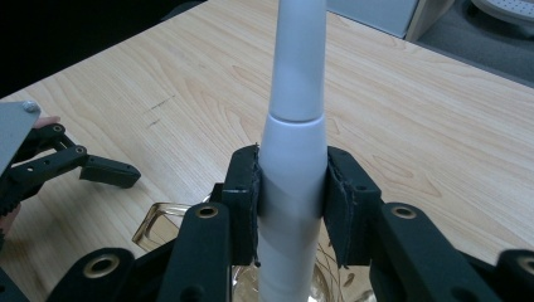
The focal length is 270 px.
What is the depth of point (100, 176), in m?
0.216
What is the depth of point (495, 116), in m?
0.269
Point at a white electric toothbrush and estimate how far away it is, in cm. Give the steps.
Position in the image: (294, 160)
Edge pixels: (260, 150), (326, 151)
Size in pixels = √((326 - 260)² + (151 - 150)²) = 66 px
Real size ≈ 2.1 cm
Depth = focal length × real size / size in pixels = 270 × 2.1 / 66 = 8.6 cm
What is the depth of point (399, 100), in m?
0.287
